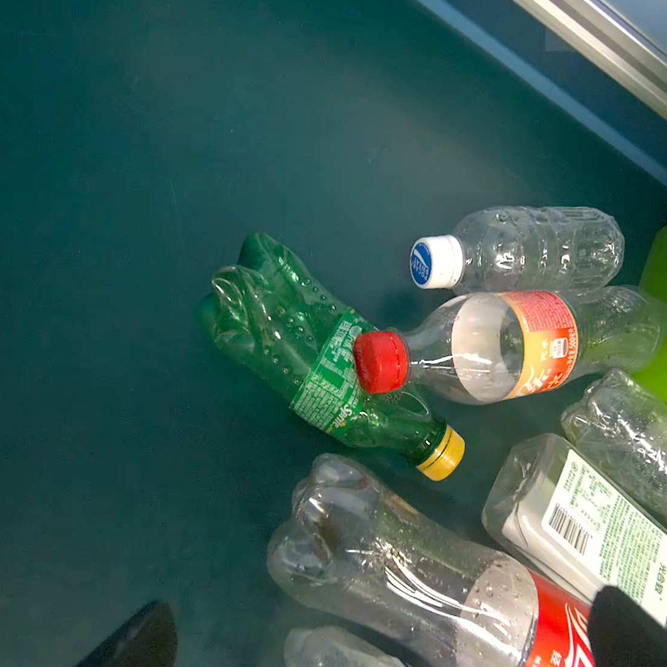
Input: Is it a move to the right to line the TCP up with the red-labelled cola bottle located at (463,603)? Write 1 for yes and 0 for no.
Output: 1
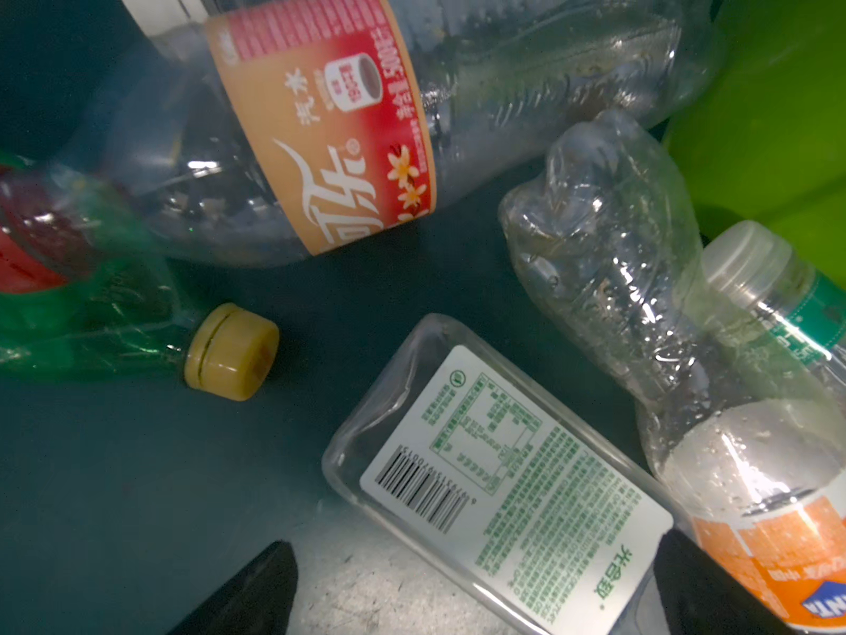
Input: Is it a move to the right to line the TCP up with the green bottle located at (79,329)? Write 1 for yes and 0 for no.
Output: 0
